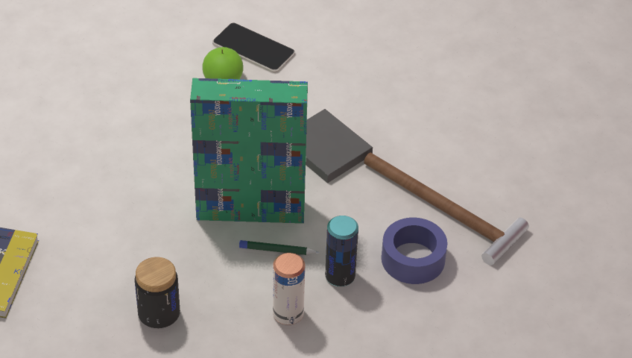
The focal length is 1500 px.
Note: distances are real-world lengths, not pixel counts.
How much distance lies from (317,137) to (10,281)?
2.091ft

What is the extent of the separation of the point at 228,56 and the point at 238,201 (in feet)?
1.192

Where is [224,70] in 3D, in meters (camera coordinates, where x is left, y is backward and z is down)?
(0.176, -2.896, -0.209)

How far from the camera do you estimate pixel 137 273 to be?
97.56 inches

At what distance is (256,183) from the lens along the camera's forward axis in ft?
8.645

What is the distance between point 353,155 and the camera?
2800 millimetres

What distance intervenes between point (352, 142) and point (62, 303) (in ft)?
2.060

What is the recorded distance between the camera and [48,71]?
9.737 feet

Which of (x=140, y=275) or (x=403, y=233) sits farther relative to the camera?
(x=403, y=233)

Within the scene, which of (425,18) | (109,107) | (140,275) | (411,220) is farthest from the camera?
(425,18)

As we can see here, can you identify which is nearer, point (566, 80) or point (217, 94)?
point (217, 94)

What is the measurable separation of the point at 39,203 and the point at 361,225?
584 millimetres

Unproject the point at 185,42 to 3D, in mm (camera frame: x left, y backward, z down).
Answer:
(264, -3036, -275)

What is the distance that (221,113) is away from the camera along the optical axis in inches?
98.92

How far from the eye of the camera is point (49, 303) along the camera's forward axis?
2573 mm

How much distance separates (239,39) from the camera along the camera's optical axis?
3.033 m

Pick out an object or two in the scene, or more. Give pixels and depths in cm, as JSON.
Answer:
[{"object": "can", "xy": [341, 250], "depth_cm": 253.9}]

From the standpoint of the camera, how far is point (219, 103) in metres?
2.495
